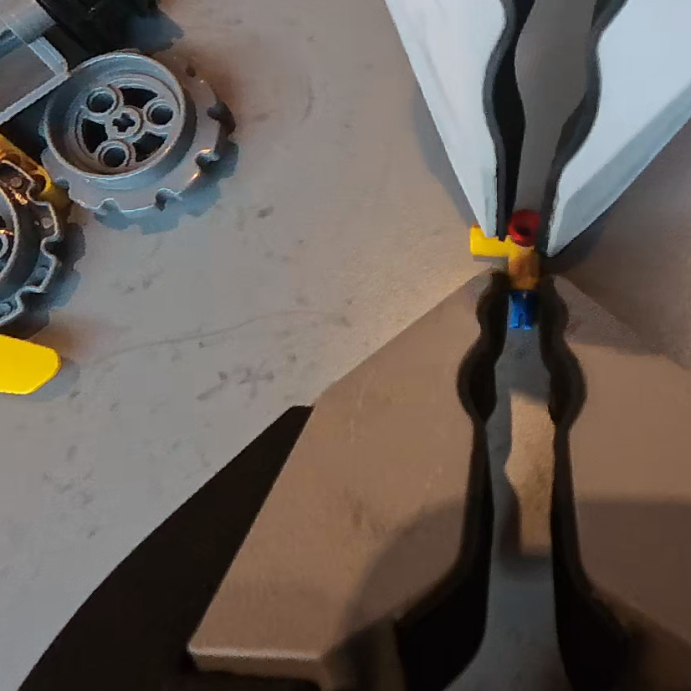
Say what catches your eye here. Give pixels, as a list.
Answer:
- small pin assembly (524, 279)

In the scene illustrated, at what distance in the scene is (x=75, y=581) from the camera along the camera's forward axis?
161 millimetres

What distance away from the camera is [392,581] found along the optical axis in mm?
73

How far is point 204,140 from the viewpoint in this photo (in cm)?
16.5

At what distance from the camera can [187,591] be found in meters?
0.08

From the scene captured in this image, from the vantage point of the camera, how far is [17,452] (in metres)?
0.17

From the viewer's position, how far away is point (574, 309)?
11.1 centimetres
